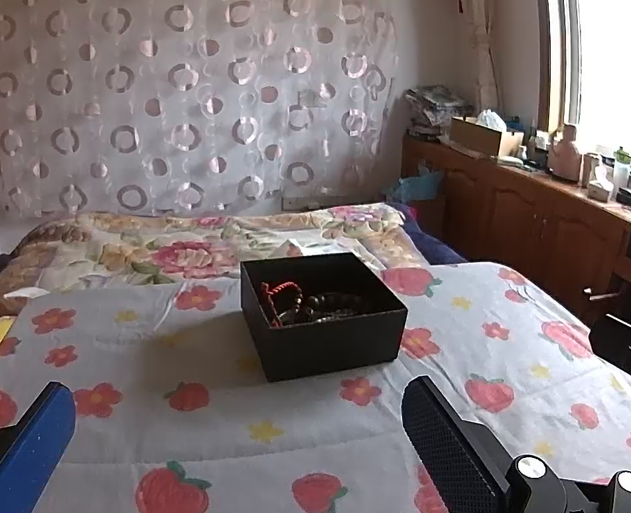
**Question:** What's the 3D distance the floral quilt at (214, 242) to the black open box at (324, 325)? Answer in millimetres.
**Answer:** Just about 1039 mm.

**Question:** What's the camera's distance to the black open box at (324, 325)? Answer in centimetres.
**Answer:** Estimated at 32.8 cm.

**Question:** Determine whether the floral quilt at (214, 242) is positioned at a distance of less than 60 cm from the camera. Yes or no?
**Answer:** No

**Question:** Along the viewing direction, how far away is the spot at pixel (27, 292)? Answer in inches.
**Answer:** Roughly 30.6 in from the viewpoint.

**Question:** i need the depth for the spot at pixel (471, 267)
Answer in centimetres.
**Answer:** Depth: 58.5 cm.

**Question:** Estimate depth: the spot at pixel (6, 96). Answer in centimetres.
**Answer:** Its depth is about 156.6 cm.

